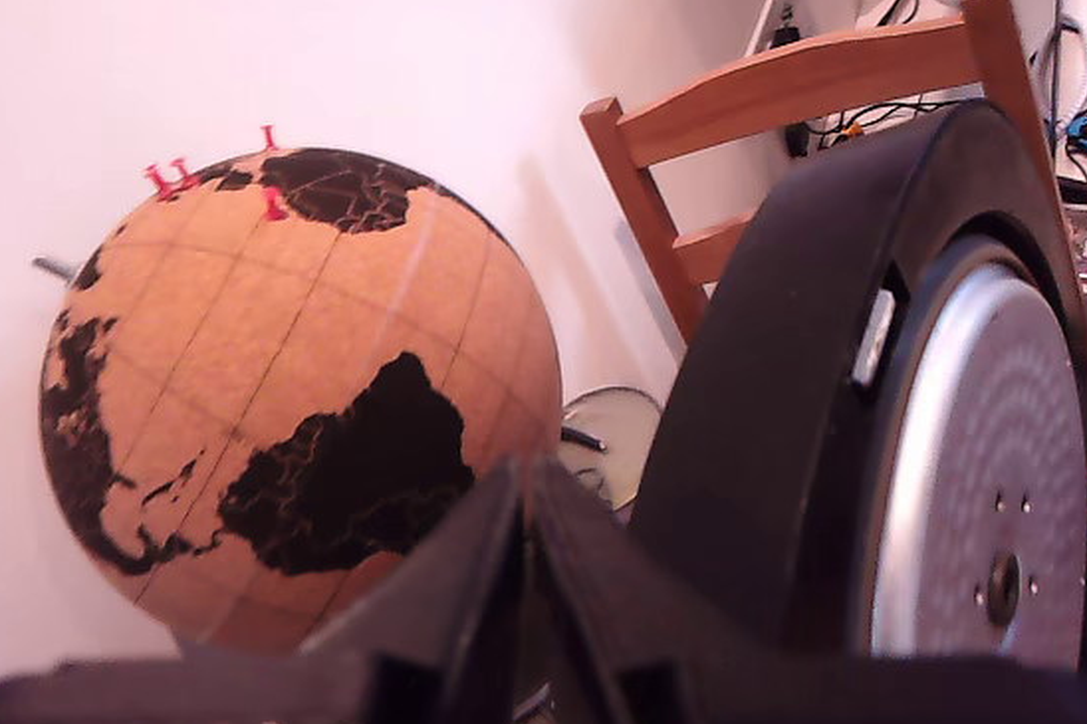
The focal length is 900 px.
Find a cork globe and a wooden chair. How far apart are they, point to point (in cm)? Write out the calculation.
Cork globe: pixel (296, 373), depth ≈ 33.7 cm
Wooden chair: pixel (800, 84), depth ≈ 74.6 cm
Difference across the image ≈ 38.2 cm
Depth difference = 74.6 - 33.7 = 40.9 cm
Straight-line distance = √(difference across the image² + depth difference²) = √(38.2² + 40.9²) = 56.0 cm
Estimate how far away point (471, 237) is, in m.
0.407
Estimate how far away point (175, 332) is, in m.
0.341
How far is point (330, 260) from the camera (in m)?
0.355
